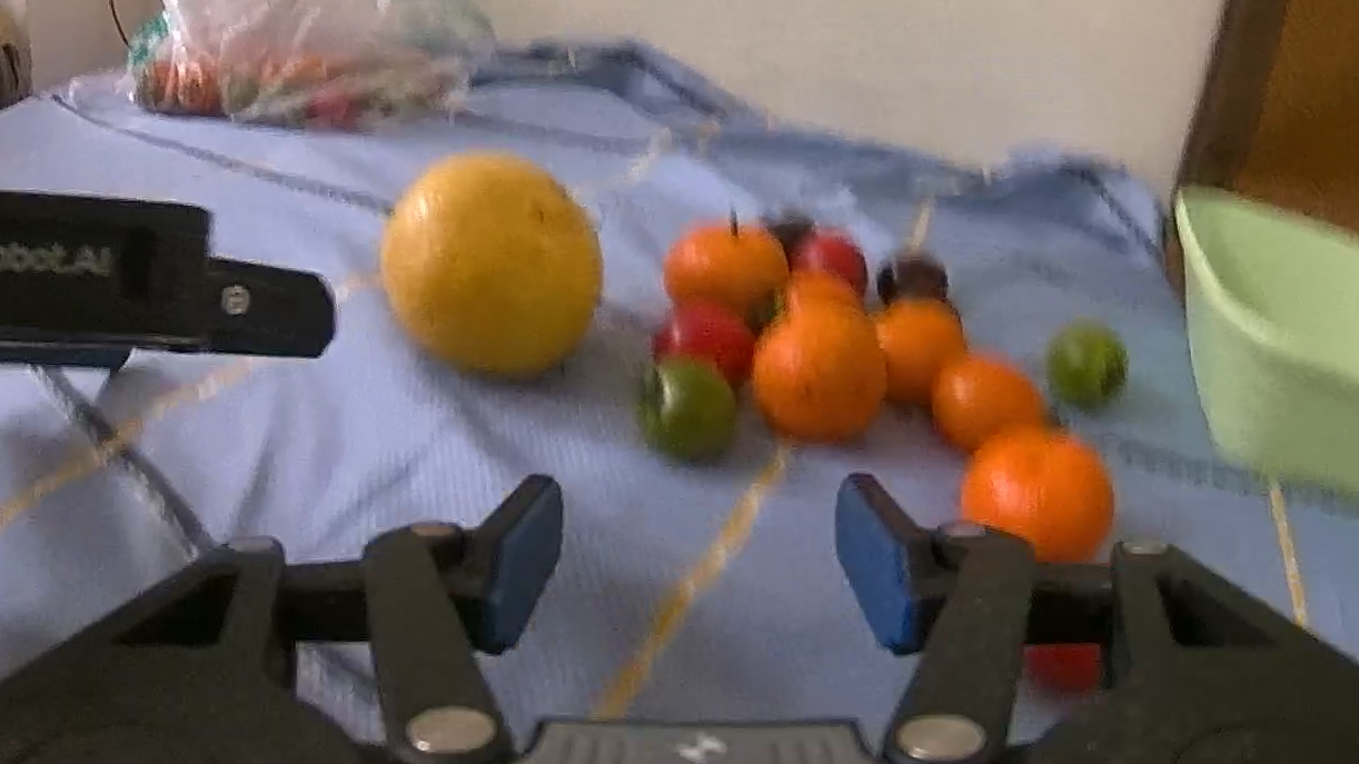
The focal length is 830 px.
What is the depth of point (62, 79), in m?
0.61
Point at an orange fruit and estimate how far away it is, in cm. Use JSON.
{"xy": [1039, 488], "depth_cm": 17.2}
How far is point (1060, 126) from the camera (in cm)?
45.7
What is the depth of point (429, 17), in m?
0.49
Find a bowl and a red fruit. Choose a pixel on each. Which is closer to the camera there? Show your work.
Bowl: at (1299, 398), depth ≈ 20.5 cm
Red fruit: at (829, 252), depth ≈ 29.1 cm
Comparison: 20.5 < 29.1
Closer: bowl
